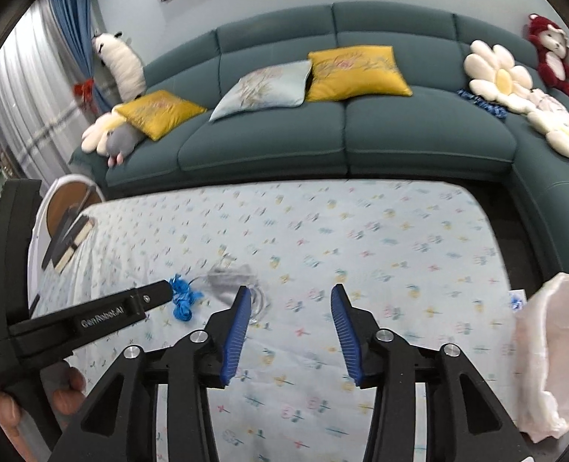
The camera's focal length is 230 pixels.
Q1. Is it the case that the spot at (176, 54) lies farther from the camera than the spot at (205, 226)? True or false?
A1. True.

Q2. Depth ordering question: the spot at (267, 362) in front of the spot at (303, 208) relative to the camera? True or false?
A2. True.

Q3. distance from camera to the spot at (211, 101)?
A3. Roughly 1217 millimetres.

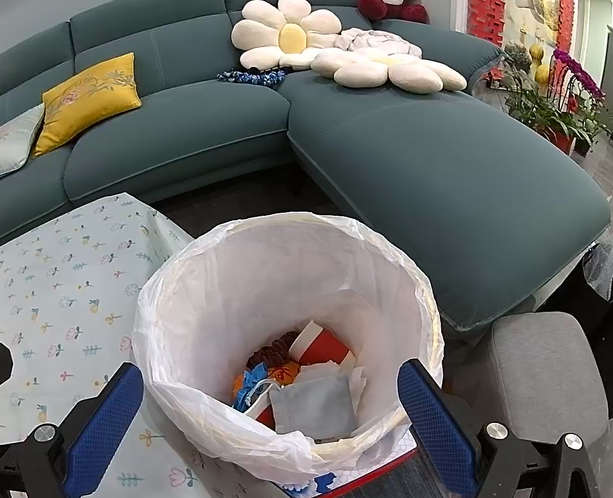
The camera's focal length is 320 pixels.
Q4. Is it the case that the spot at (151, 121) lies farther from the camera than the spot at (281, 257)? True or false?
A4. True.

Q5. Depth ordering question: the spot at (119, 408) in front of the spot at (266, 404) relative to the camera? True or false?
A5. True.

Q6. distance from camera to the spot at (221, 75)?
A6. Roughly 1027 millimetres.

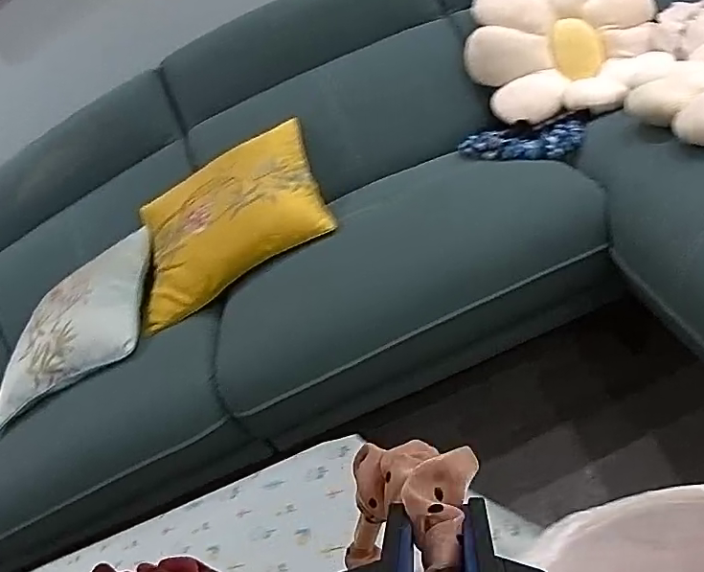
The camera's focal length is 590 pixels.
Q7. Is it the case that the spot at (253, 354) lies farther from the camera than the spot at (654, 176)? True or false?
A7. True.

Q8. Depth ordering question: the spot at (233, 502) in front of the spot at (119, 371) relative to the camera? True or false?
A8. True.

Q9. distance from camera to the spot at (455, 541)?
A9. Roughly 104 millimetres.

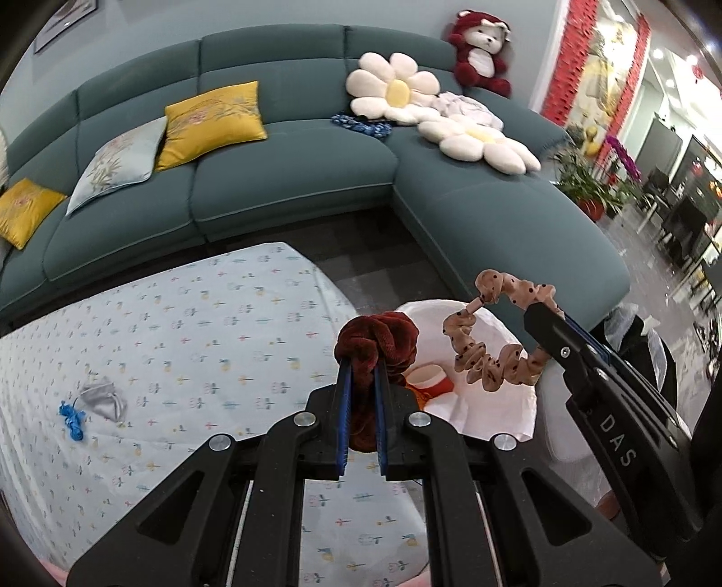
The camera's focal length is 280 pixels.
Q10. Is it the case that the spot at (542, 380) lies farther from the camera than the spot at (347, 243)? True or false?
A10. False.

Q11. Depth ordering question: the spot at (524, 429) in front of the spot at (144, 241) relative to the camera? True or false?
A11. True.

Q12. distance from camera to the spot at (376, 344)?
A12. Roughly 117 millimetres.

